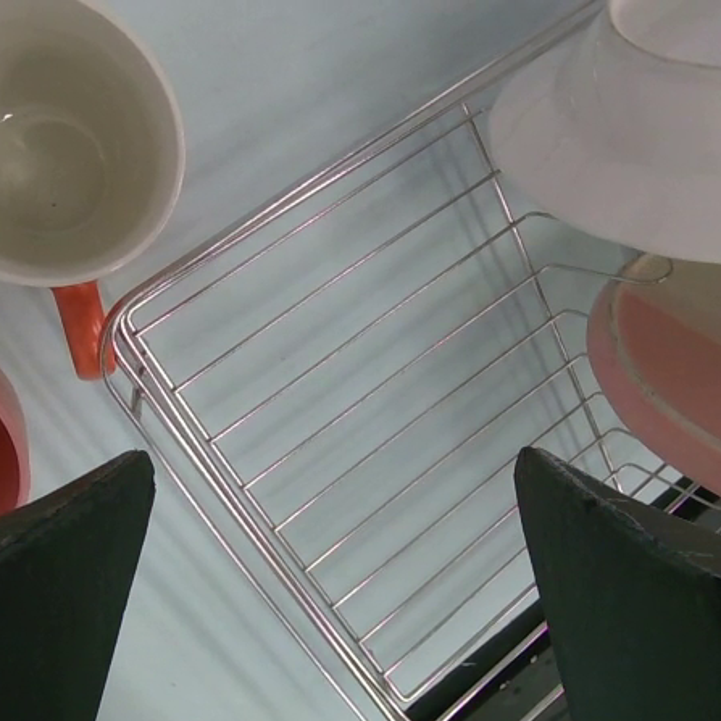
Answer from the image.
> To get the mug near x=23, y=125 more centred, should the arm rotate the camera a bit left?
Yes
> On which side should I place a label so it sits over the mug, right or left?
Left
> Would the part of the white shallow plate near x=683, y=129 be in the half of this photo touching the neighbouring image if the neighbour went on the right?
Yes
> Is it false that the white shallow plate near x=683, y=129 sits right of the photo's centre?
No
